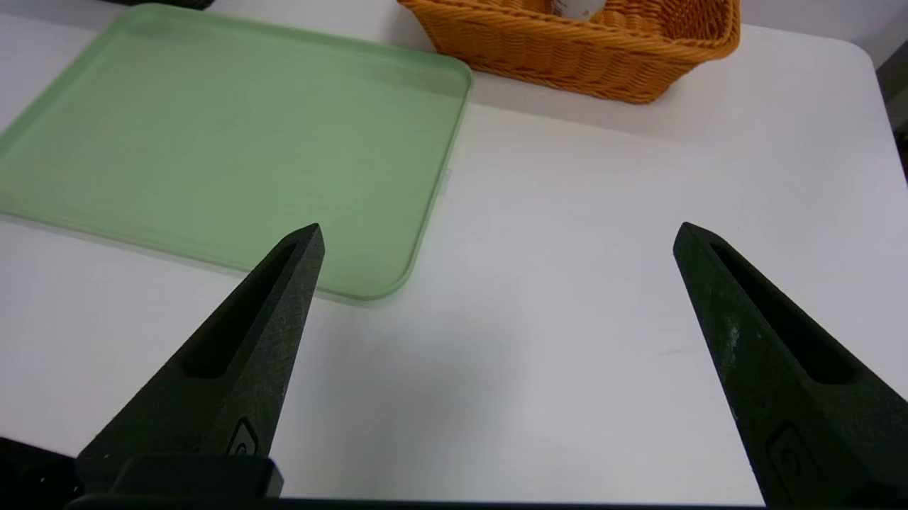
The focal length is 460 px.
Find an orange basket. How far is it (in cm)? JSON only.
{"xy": [616, 57], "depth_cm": 38.5}
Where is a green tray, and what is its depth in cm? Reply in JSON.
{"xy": [225, 129], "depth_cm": 41.4}
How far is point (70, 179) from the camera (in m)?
0.386
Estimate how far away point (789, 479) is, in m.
0.073
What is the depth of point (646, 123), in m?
0.433
